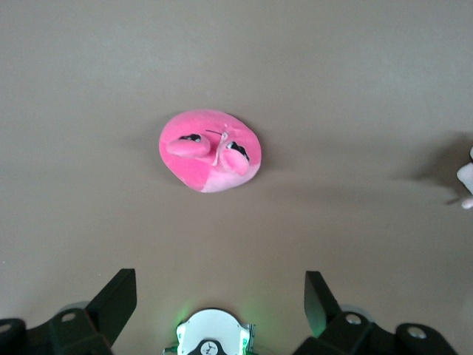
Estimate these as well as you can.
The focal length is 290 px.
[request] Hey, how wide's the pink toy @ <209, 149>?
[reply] 169 millimeters
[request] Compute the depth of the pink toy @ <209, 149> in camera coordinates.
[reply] 438 millimeters
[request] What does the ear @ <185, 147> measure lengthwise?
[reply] 65 millimeters
